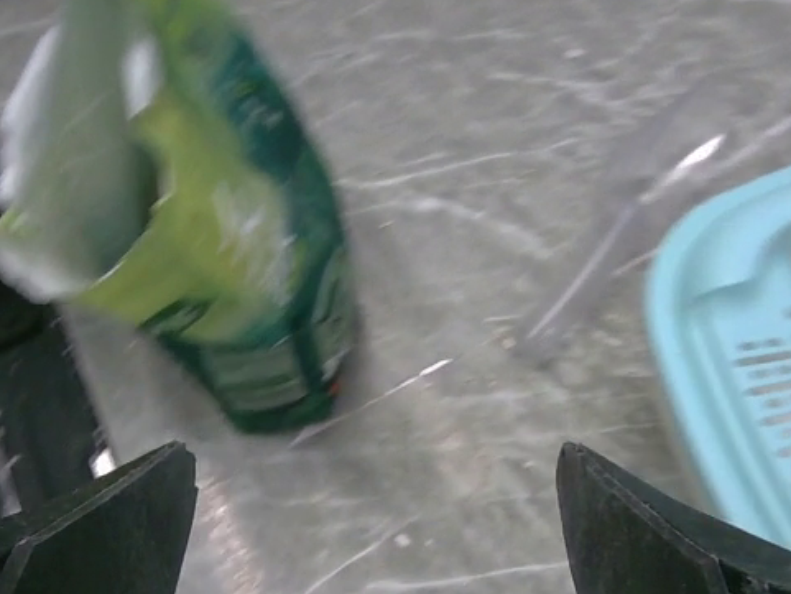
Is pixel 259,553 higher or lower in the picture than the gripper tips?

lower

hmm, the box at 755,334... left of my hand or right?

right

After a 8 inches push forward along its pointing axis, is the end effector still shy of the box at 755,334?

no

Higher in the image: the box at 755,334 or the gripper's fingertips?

the box at 755,334

